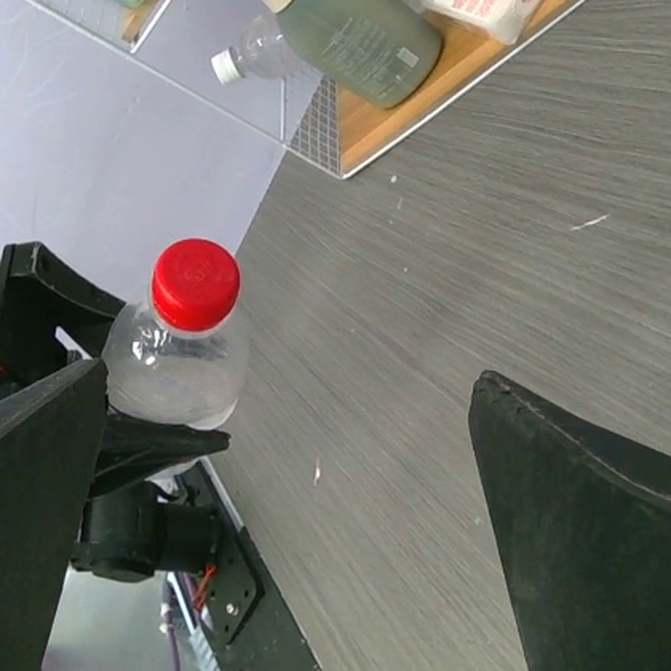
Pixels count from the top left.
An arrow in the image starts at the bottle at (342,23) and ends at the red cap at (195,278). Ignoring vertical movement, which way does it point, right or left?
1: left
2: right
1: left
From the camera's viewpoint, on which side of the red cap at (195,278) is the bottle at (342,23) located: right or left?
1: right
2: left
1: right
